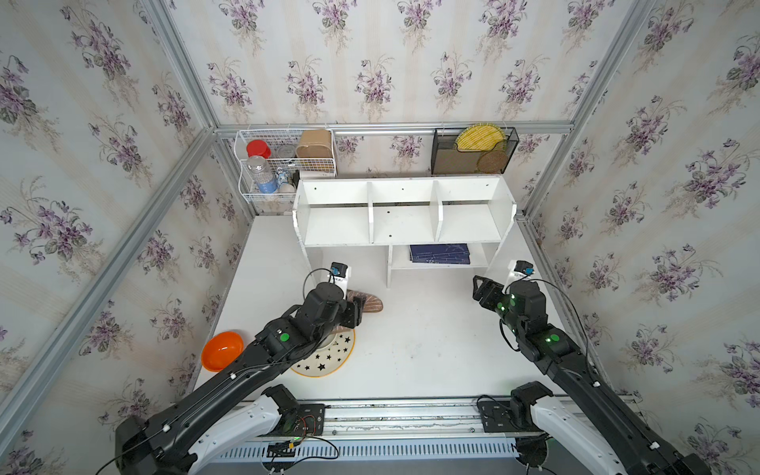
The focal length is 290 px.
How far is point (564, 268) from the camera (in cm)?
107.5
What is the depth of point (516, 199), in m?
1.250
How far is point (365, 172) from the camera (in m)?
1.136
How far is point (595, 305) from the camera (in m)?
0.936
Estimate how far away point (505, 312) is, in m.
0.665
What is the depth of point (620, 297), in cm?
85.0
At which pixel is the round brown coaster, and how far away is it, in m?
(493, 161), 0.989 m
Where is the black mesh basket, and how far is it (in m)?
(447, 160), 0.974 m
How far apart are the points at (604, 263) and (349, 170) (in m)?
0.917
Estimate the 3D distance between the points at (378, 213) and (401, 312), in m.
0.329
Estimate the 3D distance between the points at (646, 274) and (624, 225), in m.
0.152
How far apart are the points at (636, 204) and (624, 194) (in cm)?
4.9
